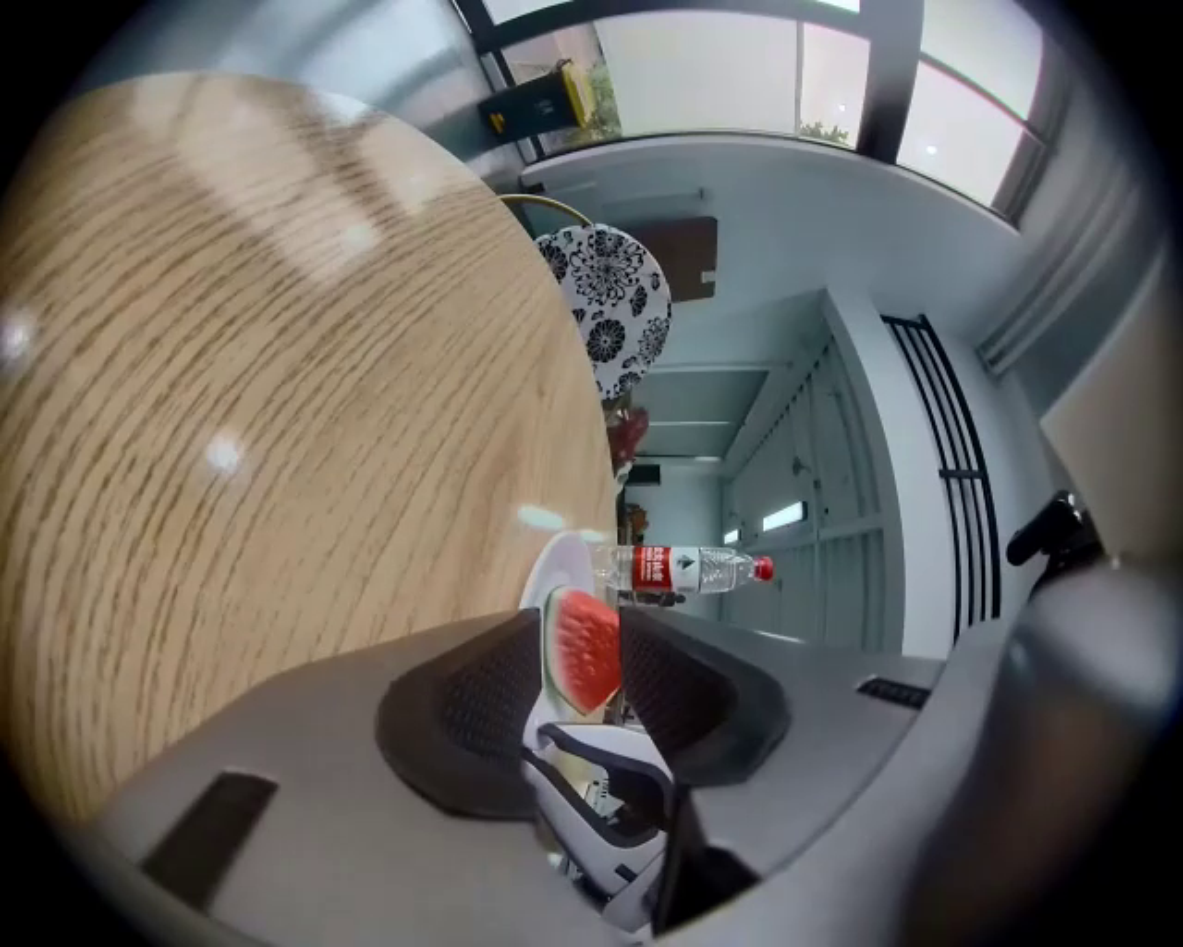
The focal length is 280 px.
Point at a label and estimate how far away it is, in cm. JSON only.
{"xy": [658, 566], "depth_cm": 33.3}
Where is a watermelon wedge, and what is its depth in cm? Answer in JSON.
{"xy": [581, 629], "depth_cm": 15.5}
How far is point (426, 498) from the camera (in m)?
0.084
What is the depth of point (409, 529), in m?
0.076
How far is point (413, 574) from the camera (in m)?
0.076
